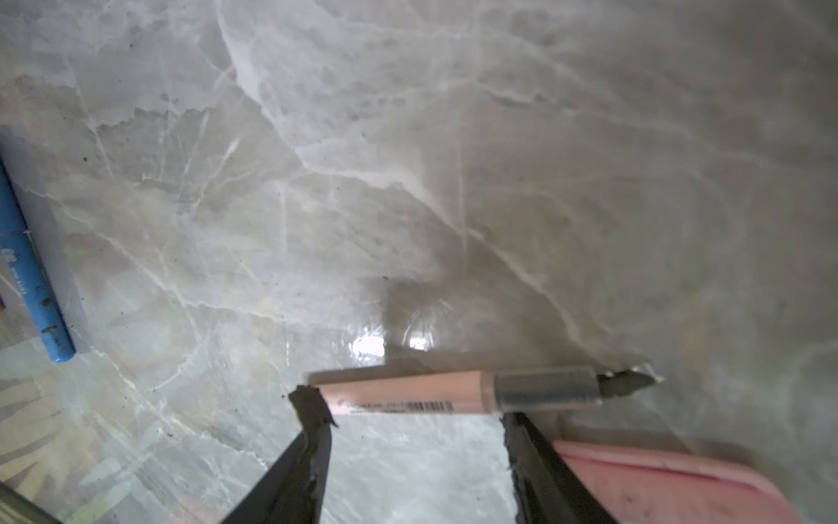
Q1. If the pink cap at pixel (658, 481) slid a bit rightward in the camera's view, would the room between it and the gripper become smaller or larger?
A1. Larger

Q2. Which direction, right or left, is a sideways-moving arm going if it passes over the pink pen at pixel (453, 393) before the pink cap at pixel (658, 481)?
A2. Right

